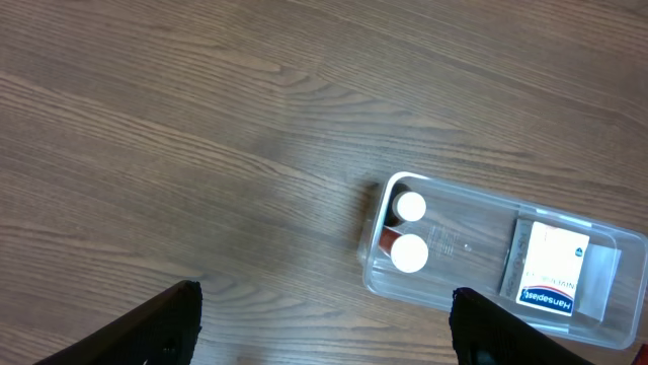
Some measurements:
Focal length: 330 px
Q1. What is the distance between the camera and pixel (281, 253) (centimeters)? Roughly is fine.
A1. Around 42 cm.

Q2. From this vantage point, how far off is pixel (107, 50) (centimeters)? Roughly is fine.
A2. Around 41 cm.

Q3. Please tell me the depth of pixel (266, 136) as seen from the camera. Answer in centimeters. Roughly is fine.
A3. Around 42 cm.

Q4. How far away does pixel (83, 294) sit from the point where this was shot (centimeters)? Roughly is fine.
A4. Around 40 cm.

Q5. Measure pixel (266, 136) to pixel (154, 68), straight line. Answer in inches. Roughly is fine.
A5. Around 6 in.

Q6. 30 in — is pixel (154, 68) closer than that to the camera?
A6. Yes.

